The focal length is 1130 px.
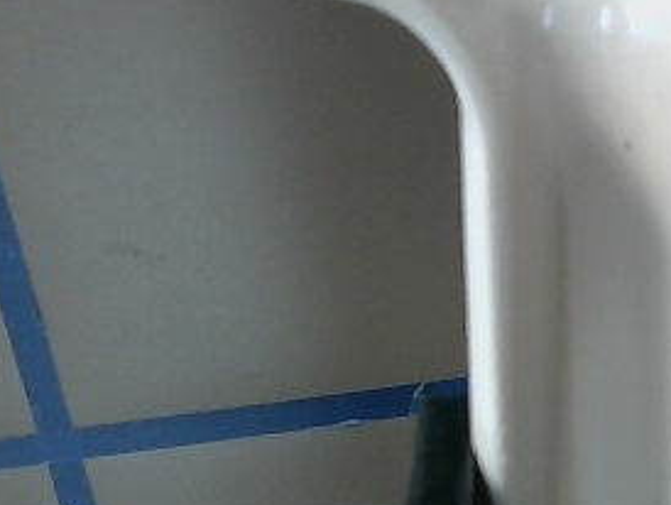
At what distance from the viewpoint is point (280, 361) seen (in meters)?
0.300

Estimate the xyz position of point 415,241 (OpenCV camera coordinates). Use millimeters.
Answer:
(20, -3, 287)

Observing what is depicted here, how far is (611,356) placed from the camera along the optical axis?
144mm

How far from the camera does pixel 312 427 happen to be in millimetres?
305

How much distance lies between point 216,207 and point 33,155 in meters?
0.045

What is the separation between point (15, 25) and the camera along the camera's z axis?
0.274 meters

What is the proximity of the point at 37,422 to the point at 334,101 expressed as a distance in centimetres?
11.5

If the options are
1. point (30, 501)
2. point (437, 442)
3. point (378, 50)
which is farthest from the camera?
point (30, 501)

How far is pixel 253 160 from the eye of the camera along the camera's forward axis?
0.933 ft

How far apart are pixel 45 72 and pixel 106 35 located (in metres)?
0.017

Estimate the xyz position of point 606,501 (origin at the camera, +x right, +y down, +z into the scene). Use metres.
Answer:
(0.035, 0.033, 0.147)

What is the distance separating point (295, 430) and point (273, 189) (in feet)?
0.214

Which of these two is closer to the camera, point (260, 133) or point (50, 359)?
point (260, 133)

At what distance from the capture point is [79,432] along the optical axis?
30.9 centimetres

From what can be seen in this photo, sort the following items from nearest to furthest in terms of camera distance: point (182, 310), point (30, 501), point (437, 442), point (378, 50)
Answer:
1. point (437, 442)
2. point (378, 50)
3. point (182, 310)
4. point (30, 501)

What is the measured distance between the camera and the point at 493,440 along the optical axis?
0.468 ft

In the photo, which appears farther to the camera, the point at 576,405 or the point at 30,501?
the point at 30,501

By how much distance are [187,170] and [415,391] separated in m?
0.081

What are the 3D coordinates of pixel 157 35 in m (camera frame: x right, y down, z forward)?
(-0.041, -0.051, 0.274)

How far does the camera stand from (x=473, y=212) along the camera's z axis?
14.6 centimetres

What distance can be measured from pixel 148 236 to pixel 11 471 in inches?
2.98

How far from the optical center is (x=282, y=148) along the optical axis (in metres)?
0.283

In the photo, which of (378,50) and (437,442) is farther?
(378,50)
